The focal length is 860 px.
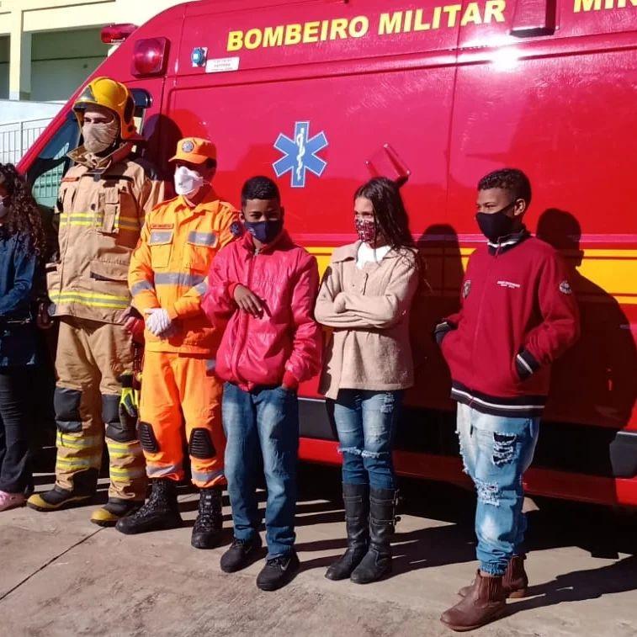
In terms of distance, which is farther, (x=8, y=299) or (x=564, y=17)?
(x=8, y=299)

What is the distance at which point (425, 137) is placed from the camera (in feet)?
12.7

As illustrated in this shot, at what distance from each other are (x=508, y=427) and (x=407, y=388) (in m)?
0.50

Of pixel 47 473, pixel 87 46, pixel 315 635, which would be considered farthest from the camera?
pixel 87 46

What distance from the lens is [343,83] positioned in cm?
409

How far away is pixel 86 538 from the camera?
13.9 feet

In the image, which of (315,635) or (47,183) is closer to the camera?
(315,635)

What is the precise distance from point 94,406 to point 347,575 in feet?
5.57

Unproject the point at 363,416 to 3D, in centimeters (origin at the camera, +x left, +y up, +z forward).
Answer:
(-19, -41, 362)

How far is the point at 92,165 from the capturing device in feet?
14.5

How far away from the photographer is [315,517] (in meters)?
4.64

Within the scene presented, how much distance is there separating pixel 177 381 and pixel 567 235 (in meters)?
1.90

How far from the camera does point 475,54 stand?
3791 millimetres

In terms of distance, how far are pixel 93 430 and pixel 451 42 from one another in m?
2.68

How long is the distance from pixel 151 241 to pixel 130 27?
1598mm

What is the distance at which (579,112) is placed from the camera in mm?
3576

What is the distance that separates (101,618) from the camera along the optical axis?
3434 mm

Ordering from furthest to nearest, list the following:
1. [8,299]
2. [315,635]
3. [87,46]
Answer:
[87,46], [8,299], [315,635]

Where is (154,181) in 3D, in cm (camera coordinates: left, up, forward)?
(84, 70, 440)

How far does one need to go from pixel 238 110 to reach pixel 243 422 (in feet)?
5.39

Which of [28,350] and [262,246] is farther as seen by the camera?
[28,350]

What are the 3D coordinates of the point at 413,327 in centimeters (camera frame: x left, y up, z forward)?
(-44, -4, 397)

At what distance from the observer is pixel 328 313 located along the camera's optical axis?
11.7ft
